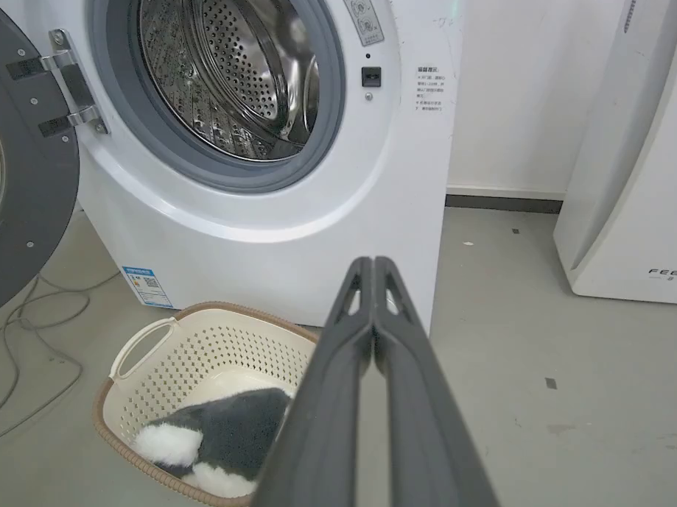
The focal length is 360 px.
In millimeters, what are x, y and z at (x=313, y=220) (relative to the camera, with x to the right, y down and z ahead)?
(-38, -52, 558)

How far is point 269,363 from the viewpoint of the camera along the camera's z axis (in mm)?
642

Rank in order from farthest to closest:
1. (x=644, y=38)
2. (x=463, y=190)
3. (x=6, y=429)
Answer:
(x=463, y=190), (x=6, y=429), (x=644, y=38)

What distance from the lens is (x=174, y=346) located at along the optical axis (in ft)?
1.98

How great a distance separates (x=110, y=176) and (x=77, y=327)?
1.397 feet

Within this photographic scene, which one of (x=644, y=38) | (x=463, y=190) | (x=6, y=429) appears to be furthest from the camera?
(x=463, y=190)

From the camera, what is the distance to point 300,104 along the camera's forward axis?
83.4 cm

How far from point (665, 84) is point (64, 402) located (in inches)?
43.78

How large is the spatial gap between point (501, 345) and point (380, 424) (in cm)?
28.1

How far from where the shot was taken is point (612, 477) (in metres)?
0.48

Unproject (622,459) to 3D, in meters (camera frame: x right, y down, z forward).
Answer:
(0.419, 0.306, 0.493)

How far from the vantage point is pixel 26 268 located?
520 mm

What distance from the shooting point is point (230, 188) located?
56.8cm

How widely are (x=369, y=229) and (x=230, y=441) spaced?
33.1 cm

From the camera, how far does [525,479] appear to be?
0.49m

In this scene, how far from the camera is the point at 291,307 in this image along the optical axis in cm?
68.7

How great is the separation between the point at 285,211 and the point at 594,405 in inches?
23.43

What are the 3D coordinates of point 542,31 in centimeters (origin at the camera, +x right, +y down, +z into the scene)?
(43.6, -47.7, 72.0)

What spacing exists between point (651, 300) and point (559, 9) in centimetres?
63.2

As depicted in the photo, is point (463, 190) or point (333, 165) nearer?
point (333, 165)

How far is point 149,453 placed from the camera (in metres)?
0.46

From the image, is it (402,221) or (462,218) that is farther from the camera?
(462,218)

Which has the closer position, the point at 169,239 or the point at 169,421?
the point at 169,421
